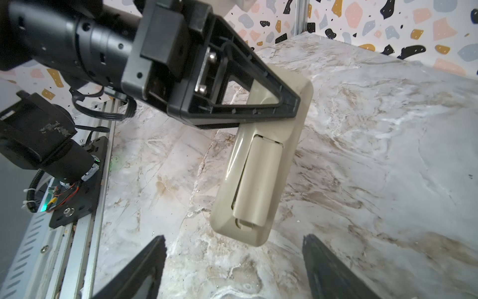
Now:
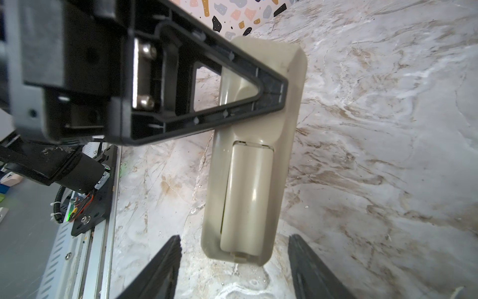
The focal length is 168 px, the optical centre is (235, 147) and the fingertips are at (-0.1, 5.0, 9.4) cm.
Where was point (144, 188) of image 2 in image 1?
[137, 186]
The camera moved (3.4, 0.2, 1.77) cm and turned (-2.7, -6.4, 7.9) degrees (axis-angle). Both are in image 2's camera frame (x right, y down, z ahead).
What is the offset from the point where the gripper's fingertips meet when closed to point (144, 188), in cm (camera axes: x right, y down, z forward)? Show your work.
Same point in image 1: (137, 186)
Lens distortion: small
Without the rotation = (137, 186) rotated by (2.7, 6.4, -7.9) degrees = (167, 187)
Shift in x = 167 - 144 = 23 px
Pixels from centre = 167 - 235 = -68 px
Depth = (focal length * move right - pixels from centre * move ahead) / shift = (168 * 3.4 - (-68) * 1.77) / 23 = (571.2 - (-120.36)) / 23 = 691.56 / 23 = 30.1 cm
Right of the camera ~ -16.3 cm
Down from the camera ~ 6.9 cm
Offset = (right, down, depth) - fingertips = (-16.3, 6.9, 30.1) - (-0.1, 5.0, 9.4) = (-16.2, 1.9, 20.7) cm
If I closed now, would that point be between the fingertips? no
